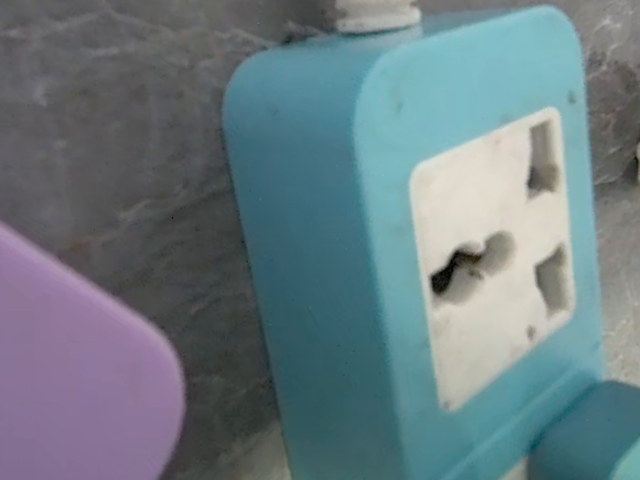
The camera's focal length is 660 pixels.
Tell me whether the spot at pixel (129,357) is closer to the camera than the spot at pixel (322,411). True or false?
true
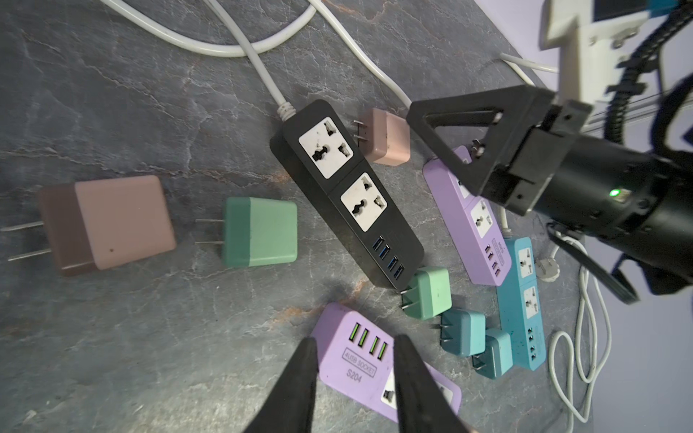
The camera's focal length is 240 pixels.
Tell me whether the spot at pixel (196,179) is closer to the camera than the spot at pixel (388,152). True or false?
true
